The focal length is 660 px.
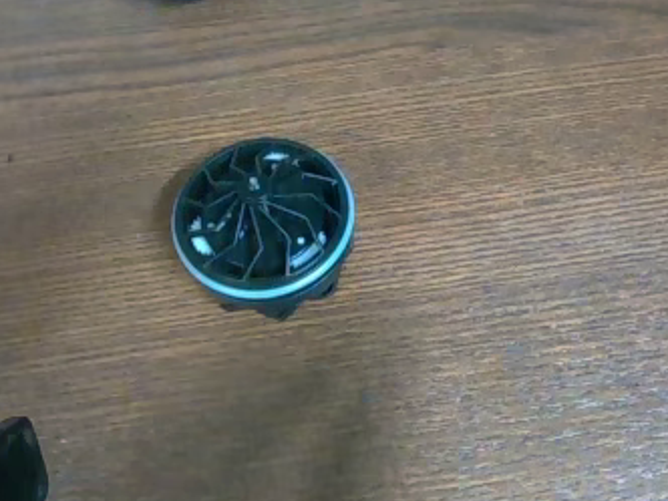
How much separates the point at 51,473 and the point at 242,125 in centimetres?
12.4

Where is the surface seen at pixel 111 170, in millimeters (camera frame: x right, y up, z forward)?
(-76, 28, 225)

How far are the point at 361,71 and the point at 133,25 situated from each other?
0.09 m

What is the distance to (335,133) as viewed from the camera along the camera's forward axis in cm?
22.7

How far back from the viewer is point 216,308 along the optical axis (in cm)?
20.0

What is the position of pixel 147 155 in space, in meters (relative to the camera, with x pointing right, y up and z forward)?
(-0.064, 0.033, 0.227)

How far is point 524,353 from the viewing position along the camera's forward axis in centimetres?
18.9

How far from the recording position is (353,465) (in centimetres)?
17.8

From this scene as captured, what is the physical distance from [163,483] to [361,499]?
5.3cm

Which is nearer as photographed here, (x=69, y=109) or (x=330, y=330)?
(x=330, y=330)

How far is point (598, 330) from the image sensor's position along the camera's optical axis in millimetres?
191

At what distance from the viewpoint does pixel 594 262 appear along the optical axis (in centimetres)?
20.0

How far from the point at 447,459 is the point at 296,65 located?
0.15 meters

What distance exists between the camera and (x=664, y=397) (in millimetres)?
181

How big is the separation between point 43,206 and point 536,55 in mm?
184

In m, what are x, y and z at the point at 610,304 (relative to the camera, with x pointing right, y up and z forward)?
(0.083, -0.016, 0.194)

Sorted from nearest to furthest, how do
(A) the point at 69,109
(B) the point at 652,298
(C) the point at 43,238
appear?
(B) the point at 652,298 < (C) the point at 43,238 < (A) the point at 69,109

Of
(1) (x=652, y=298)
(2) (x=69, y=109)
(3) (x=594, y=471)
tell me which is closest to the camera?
(3) (x=594, y=471)

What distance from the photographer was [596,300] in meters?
0.20

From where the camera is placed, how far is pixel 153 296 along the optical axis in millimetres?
203

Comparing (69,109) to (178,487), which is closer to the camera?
(178,487)

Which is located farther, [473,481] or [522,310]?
[522,310]

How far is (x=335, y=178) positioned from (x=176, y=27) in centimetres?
11.2
